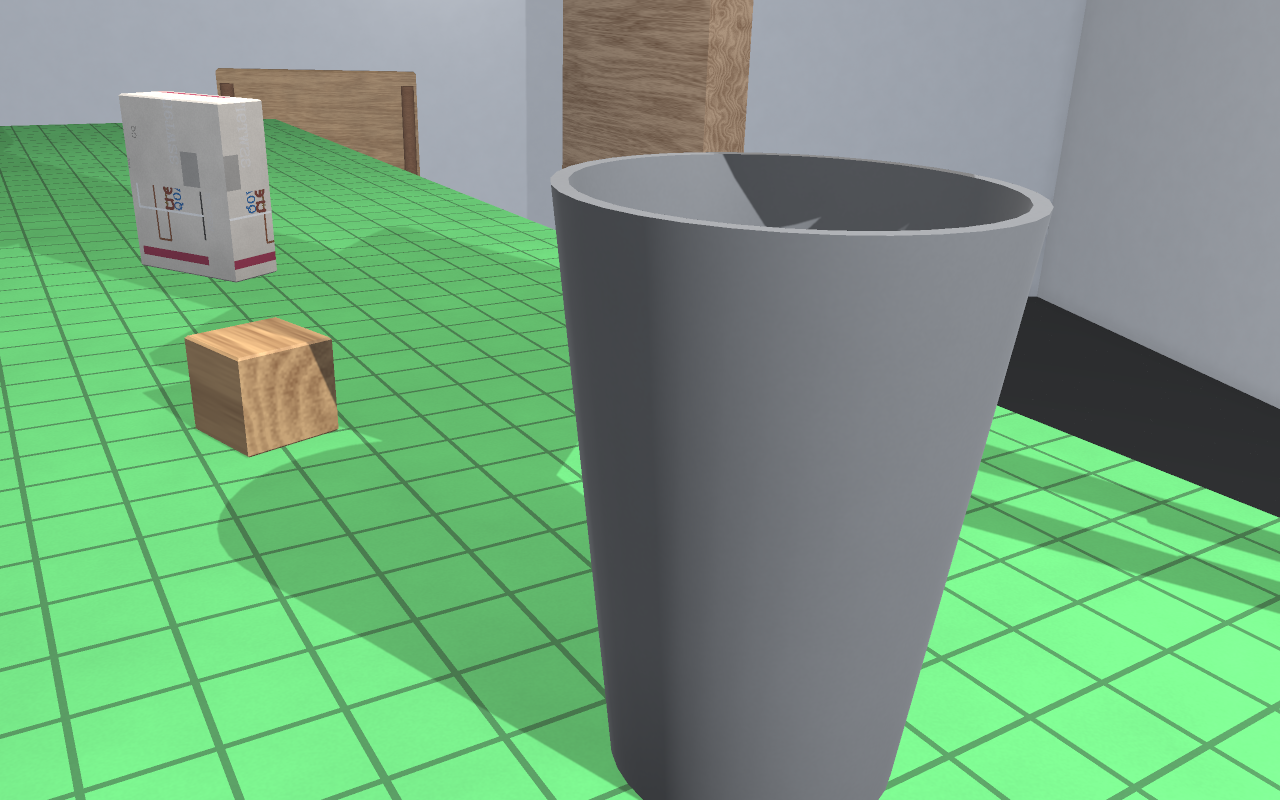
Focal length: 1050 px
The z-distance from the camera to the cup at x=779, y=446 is 6 inches.
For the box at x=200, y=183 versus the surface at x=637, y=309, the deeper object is the box at x=200, y=183.
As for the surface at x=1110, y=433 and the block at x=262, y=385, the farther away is the surface at x=1110, y=433.
